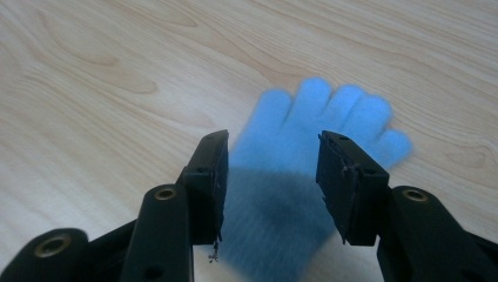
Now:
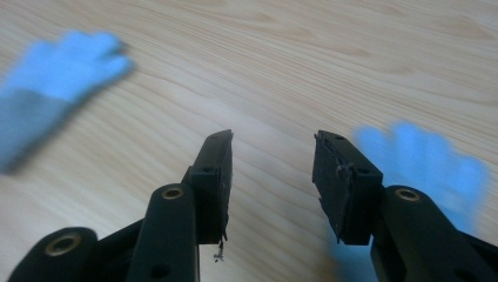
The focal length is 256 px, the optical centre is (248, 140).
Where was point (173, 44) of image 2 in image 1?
[74, 151]
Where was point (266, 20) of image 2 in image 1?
[204, 123]
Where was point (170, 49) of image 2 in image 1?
[68, 161]
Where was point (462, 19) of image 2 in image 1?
[474, 147]
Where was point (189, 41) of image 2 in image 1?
[96, 149]
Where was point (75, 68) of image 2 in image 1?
out of view
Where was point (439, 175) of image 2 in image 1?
out of view
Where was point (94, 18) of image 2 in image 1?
out of view
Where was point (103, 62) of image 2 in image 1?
out of view
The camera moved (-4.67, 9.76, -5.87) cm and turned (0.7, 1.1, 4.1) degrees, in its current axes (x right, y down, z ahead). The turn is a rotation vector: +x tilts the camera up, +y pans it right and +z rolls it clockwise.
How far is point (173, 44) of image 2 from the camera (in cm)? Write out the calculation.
In image 1: (74, 151)
Lens distortion: small
Without the rotation = (74, 151) rotated by (-0.7, -1.1, -4.1) degrees = (68, 167)
Parallax in y = 167 - 44 = 123 px
Pixels from centre = 167 - 140 = 27 px
Depth = (focal length * move down - pixels from centre * move ahead) / parallax = (256 * 9.76 - 27 * (-5.87)) / 123 = (2498.56 - (-158.49)) / 123 = 2657.05 / 123 = 21.6 cm
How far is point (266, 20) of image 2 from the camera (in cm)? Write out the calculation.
In image 1: (204, 123)
Lens distortion: small
Without the rotation = (204, 123) rotated by (-0.7, -1.1, -4.1) degrees = (198, 129)
Parallax in y = 129 - 20 = 109 px
Pixels from centre = 129 - 140 = -11 px
Depth = (focal length * move down - pixels from centre * move ahead) / parallax = (256 * 9.76 - (-11) * (-5.87)) / 109 = (2498.56 - 64.57) / 109 = 2433.99 / 109 = 22.3 cm
